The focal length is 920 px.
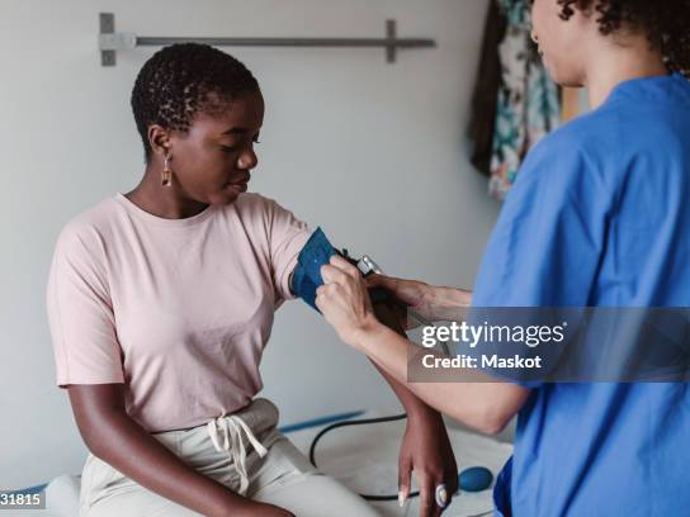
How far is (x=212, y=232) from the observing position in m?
1.51

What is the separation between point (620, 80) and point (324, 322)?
5.32 ft

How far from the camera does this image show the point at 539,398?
3.38 ft

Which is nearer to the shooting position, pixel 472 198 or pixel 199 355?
pixel 199 355

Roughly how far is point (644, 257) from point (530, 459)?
0.28m

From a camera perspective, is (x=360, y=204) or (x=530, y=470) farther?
(x=360, y=204)

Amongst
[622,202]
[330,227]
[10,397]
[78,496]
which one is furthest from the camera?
[330,227]

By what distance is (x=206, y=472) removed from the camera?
1.47 metres

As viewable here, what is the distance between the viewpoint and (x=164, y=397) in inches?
56.7

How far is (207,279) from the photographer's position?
1476 mm

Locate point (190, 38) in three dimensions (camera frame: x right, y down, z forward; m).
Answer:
(-0.37, -0.52, 2.18)

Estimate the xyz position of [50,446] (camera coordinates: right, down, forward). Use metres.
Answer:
(-0.69, 0.44, 2.13)

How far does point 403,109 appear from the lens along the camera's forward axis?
8.62ft

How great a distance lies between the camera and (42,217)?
80.7 inches

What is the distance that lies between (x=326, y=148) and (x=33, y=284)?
0.85 meters

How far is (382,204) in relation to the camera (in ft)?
8.60

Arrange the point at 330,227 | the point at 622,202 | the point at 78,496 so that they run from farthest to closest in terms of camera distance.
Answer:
1. the point at 330,227
2. the point at 78,496
3. the point at 622,202

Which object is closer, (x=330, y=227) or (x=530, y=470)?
(x=530, y=470)

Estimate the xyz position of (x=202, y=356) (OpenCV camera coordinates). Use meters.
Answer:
(-0.23, 0.16, 1.45)

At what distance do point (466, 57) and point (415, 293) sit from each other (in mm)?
1459

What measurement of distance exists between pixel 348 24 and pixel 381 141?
1.10ft

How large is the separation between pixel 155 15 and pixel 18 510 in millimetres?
1138

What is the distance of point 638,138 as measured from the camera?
0.92 metres
